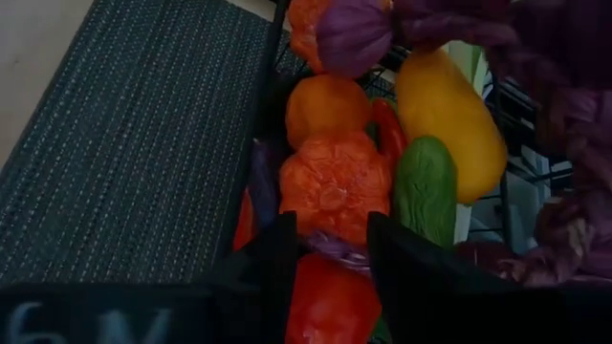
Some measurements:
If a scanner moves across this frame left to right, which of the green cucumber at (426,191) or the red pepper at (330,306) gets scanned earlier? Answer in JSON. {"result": "the red pepper"}
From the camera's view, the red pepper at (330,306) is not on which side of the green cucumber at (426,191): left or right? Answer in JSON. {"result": "right"}
